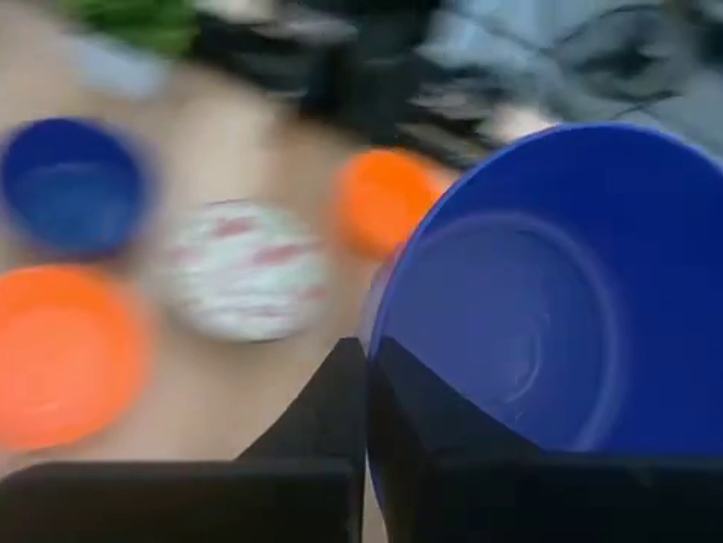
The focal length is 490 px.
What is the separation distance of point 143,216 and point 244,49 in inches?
9.18

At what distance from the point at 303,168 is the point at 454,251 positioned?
0.39m

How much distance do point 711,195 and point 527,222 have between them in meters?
0.05

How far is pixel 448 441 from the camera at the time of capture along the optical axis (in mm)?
64

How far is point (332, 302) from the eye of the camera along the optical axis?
0.46 m

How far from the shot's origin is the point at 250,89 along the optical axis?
1.712ft

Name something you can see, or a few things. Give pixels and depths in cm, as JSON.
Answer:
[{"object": "bowl", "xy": [595, 294], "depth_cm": 16.5}]

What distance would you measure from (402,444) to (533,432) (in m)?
0.10

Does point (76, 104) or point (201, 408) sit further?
point (76, 104)

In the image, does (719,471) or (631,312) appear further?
(631,312)

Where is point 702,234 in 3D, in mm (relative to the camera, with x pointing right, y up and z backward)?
(99, 11, -150)

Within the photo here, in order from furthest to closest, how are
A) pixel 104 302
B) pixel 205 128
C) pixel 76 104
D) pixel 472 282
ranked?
pixel 205 128, pixel 76 104, pixel 104 302, pixel 472 282

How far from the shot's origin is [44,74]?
1.368 feet

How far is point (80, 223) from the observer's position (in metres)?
0.38

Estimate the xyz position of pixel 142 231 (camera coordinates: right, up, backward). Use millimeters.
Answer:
(-186, 34, -400)

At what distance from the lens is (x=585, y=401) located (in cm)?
16.4

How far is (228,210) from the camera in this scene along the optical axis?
15.51 inches

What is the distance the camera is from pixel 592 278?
0.538ft
